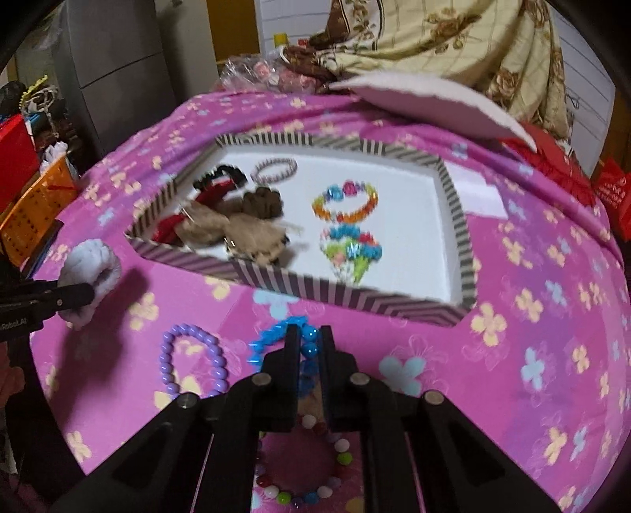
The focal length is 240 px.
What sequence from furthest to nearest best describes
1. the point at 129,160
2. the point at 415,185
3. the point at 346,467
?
the point at 129,160, the point at 415,185, the point at 346,467

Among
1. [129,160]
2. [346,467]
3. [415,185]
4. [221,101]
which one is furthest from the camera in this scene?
[221,101]

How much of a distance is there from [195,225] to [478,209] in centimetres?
33.8

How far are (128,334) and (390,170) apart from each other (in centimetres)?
36.5

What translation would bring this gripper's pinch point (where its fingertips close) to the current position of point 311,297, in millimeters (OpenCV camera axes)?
(4, -16, 56)

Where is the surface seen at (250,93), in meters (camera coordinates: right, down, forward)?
(-0.185, -0.606, 0.654)

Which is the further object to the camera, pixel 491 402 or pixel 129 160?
pixel 129 160

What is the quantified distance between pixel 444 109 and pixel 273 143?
0.33 m

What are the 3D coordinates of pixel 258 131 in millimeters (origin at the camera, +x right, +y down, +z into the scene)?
(-88, -267, 407)

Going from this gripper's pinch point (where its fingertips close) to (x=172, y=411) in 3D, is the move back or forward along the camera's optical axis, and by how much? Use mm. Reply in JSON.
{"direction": "back", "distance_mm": 71}

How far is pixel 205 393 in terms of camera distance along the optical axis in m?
0.15

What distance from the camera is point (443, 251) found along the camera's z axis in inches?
8.36

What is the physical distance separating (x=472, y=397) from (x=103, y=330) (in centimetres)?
34.1

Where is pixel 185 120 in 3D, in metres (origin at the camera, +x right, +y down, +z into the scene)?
(-0.338, -0.425, 0.529)

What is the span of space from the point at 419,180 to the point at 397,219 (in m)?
0.10

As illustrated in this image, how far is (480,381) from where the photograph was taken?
0.14 meters

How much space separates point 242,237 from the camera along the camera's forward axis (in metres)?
0.19

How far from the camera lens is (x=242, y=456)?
4.5 centimetres

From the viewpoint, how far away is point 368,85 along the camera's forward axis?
33.9 centimetres

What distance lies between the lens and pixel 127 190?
1.087ft

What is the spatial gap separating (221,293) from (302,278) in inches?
3.20

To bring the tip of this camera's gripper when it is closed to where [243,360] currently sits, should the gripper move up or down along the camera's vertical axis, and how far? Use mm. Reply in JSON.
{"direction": "down", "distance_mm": 30}

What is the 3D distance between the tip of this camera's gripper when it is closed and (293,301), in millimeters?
66

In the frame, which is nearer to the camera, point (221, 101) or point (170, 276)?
point (170, 276)

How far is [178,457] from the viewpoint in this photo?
4.1 centimetres

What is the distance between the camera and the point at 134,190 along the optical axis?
0.33 m

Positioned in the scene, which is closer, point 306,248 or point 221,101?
point 306,248
